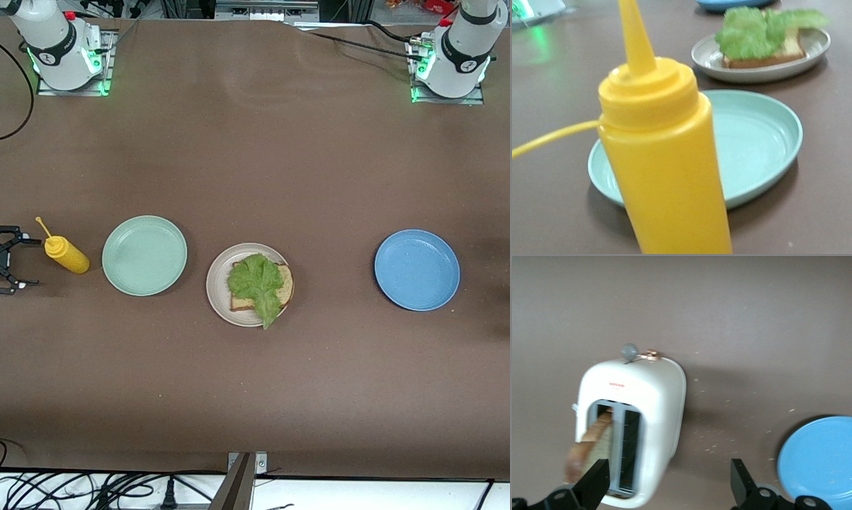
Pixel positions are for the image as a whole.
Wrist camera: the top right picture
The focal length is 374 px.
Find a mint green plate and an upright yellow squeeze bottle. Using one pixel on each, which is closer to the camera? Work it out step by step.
Mint green plate: at (757, 140), depth ≈ 36.3 cm
Upright yellow squeeze bottle: at (670, 199), depth ≈ 14.9 cm
Compare the depths: 14.9 < 36.3
Closer: upright yellow squeeze bottle
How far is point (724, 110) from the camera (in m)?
0.411
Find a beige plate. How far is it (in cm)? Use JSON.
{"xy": [819, 46], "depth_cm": 52.9}
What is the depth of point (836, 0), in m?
0.770
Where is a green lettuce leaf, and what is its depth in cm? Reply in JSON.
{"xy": [759, 31], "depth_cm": 53.3}
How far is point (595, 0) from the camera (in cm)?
111.0
